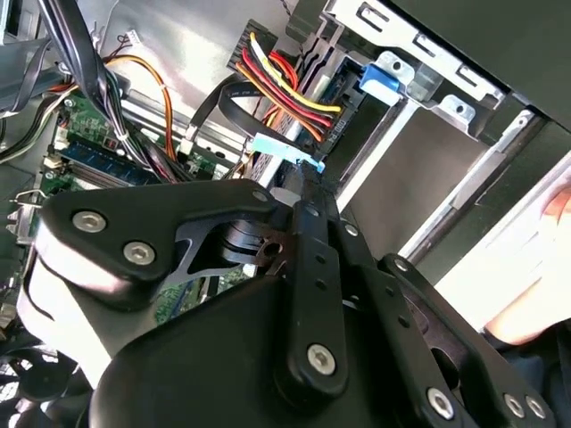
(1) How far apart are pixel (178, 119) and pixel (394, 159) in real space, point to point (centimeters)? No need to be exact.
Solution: 18 centimetres.
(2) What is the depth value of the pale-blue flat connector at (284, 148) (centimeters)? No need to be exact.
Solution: 16 centimetres.
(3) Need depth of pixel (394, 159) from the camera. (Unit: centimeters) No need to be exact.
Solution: 27 centimetres.
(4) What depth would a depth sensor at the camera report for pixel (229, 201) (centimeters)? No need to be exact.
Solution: 10 centimetres.
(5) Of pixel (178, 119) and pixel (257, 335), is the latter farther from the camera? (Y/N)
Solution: N.
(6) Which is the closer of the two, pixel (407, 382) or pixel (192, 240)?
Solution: Pixel (407, 382).
